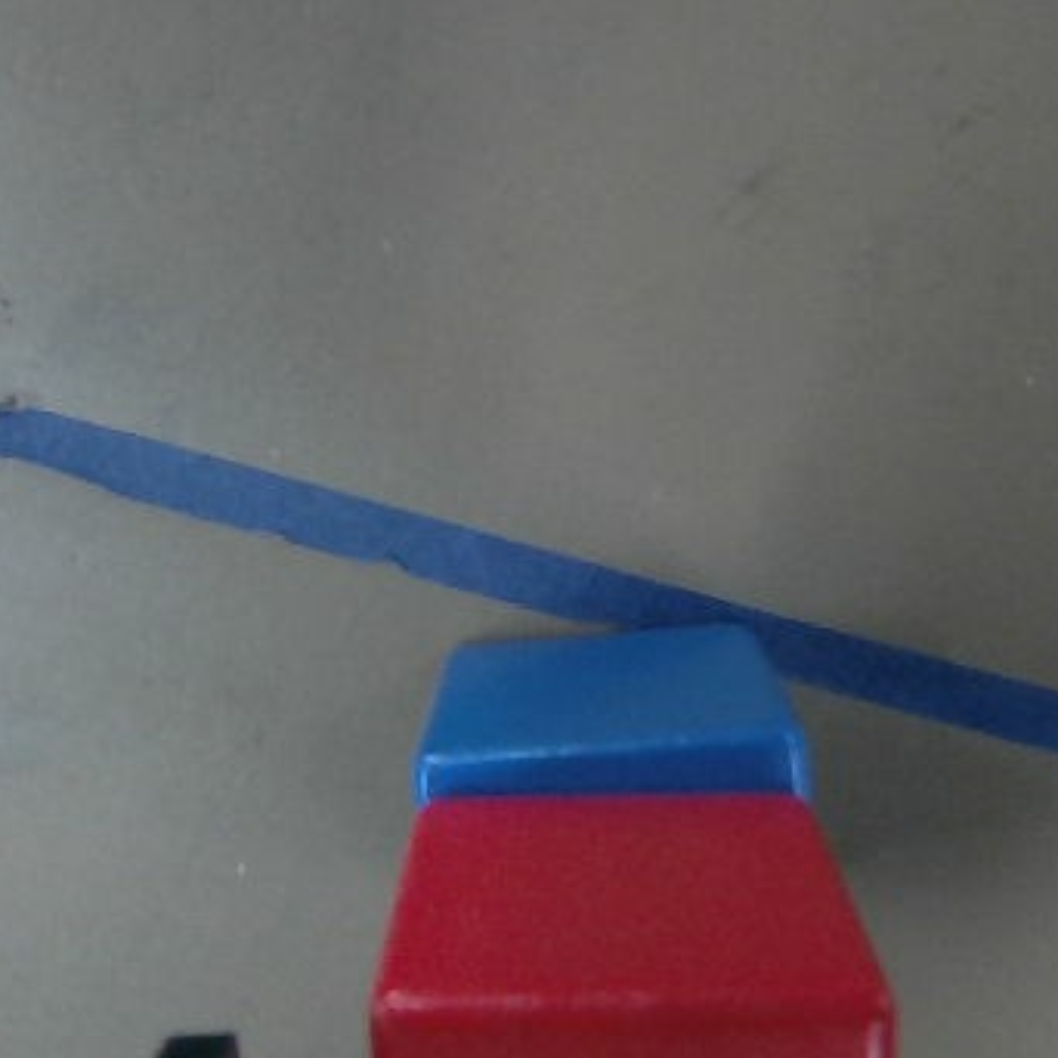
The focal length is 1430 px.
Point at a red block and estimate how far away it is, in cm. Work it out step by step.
Location: (635, 1034)
Endpoints: (372, 1037), (892, 1037)
Size in pixels = 892 - 372 = 520 px
Actual size ~ 4.9 cm
Distance from the camera = focal length * actual size / size in pixels = 1430 * 4.9 / 520 = 13.5 cm
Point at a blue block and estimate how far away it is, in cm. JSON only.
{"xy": [610, 722], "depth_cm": 18.7}
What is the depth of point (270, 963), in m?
0.238
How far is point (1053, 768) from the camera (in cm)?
23.1
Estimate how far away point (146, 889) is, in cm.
23.6
